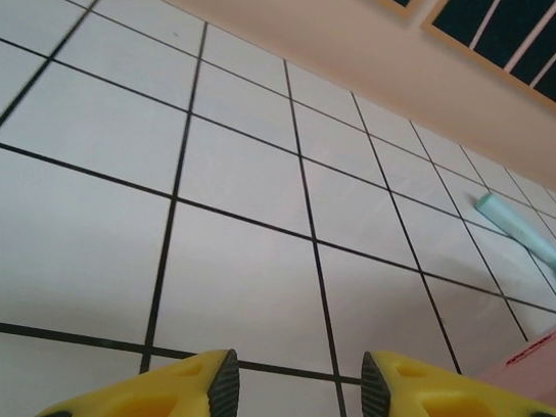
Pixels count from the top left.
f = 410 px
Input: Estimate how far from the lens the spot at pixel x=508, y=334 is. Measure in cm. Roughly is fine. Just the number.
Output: 31
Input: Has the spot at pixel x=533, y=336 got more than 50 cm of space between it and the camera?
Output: No.
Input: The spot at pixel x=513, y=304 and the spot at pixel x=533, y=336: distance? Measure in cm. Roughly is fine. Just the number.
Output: 3
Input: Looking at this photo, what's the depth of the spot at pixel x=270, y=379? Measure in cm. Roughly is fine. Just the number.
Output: 19
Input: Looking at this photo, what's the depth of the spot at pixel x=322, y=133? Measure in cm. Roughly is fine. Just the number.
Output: 41
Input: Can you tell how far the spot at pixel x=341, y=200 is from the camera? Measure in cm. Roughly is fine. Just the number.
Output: 34
